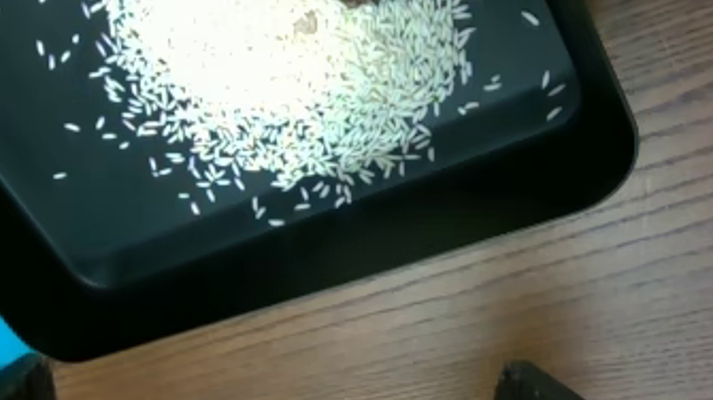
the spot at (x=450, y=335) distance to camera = 32 centimetres
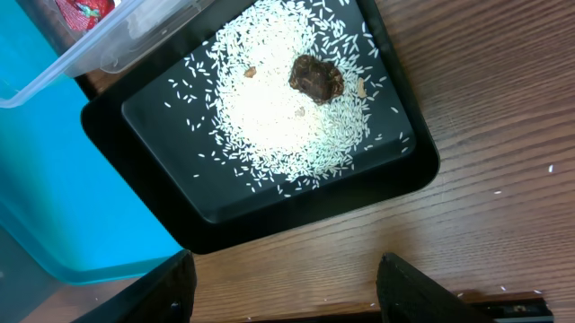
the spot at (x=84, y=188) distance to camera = 37 centimetres
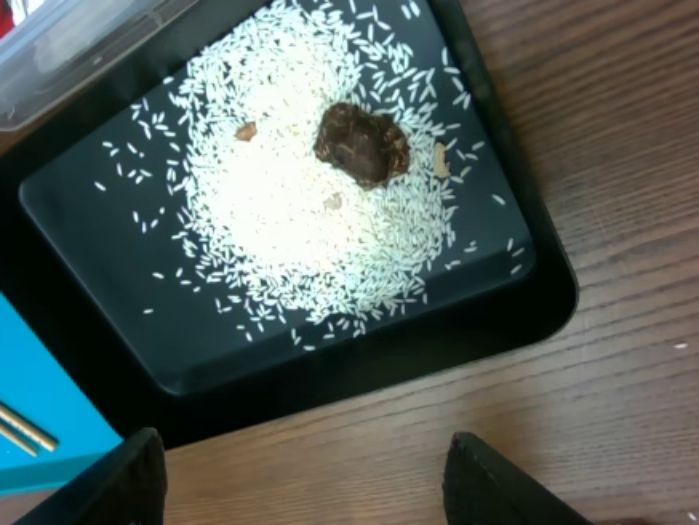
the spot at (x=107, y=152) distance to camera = 27 centimetres
